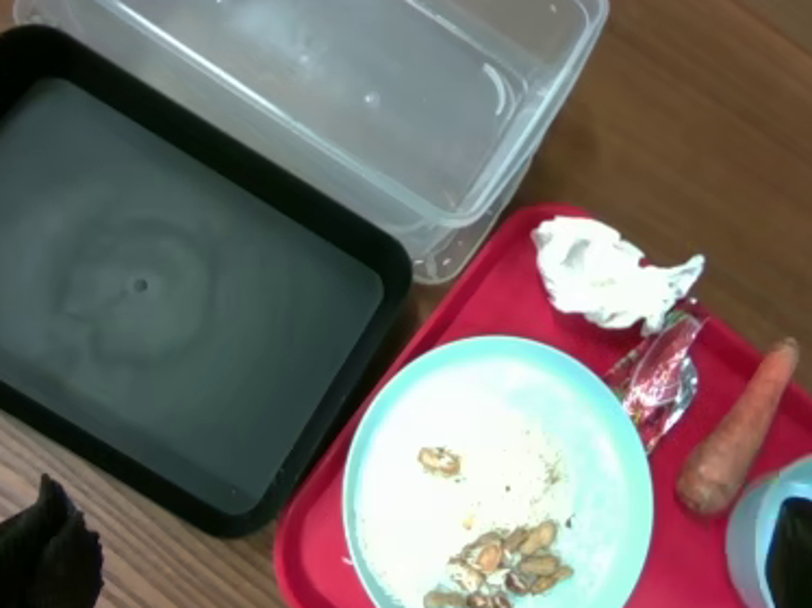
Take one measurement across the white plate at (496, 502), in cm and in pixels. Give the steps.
Real size ≈ 18.3 cm
Opposite edges: (344, 504), (652, 504)
Apparent size = 652 − 344 = 308 px
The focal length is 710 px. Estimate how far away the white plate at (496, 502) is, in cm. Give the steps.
Depth = focal length × real size / apparent size = 710 × 18.3 / 308 = 42.2 cm
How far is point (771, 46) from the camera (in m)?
0.57
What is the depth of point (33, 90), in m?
0.43
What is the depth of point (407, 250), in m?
0.41
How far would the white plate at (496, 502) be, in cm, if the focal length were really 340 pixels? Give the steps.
Depth = focal length × real size / apparent size = 340 × 18.3 / 308 = 20.2 cm
